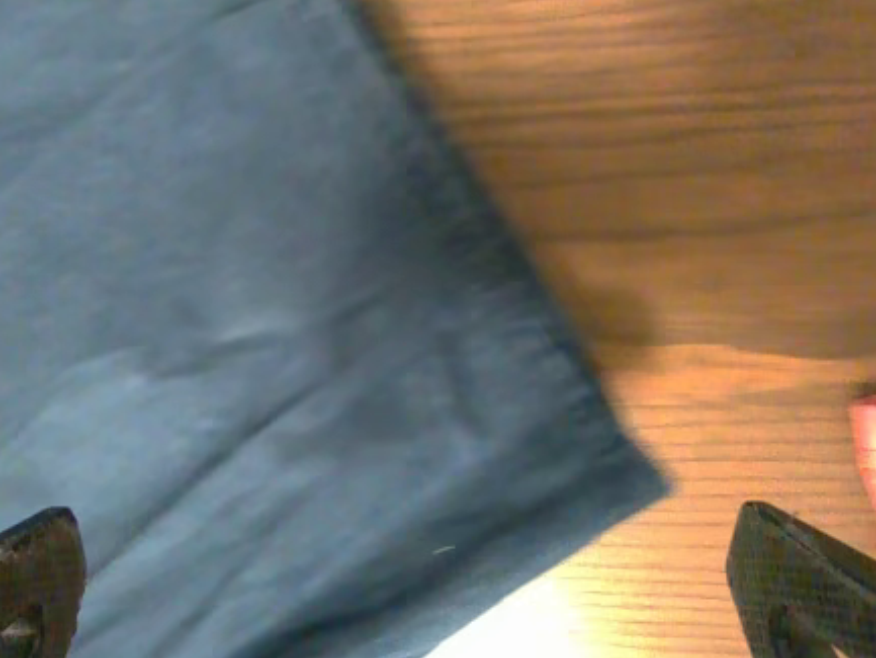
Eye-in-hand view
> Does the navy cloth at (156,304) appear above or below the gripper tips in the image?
above
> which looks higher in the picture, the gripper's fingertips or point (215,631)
the gripper's fingertips
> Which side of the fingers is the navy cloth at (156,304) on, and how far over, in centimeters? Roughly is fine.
left by 8
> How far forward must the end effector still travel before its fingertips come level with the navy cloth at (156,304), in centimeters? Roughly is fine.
12
